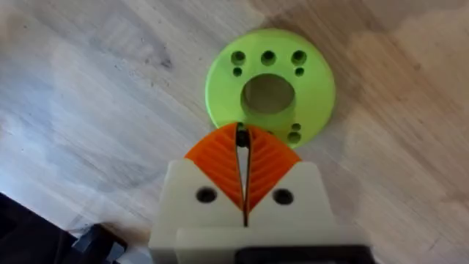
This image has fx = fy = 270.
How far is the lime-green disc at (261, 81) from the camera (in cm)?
19.6
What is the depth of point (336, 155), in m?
0.220
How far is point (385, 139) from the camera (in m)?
0.209
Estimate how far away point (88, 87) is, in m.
0.221
